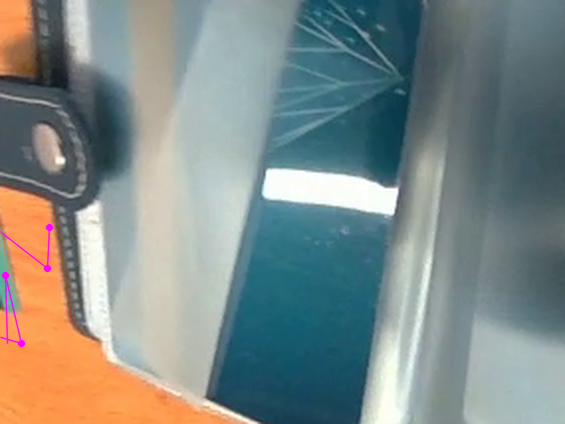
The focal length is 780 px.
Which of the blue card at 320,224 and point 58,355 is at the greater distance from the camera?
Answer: Point 58,355 is farther.
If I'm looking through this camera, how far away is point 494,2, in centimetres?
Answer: Somewhere near 9.4 centimetres.
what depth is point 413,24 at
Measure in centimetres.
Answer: Estimated at 10.1 centimetres.
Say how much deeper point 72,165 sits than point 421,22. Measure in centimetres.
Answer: 3.0 centimetres behind.
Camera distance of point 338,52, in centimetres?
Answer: Maybe 10.7 centimetres.
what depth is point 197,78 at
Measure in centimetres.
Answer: The camera is 11.9 centimetres from point 197,78.
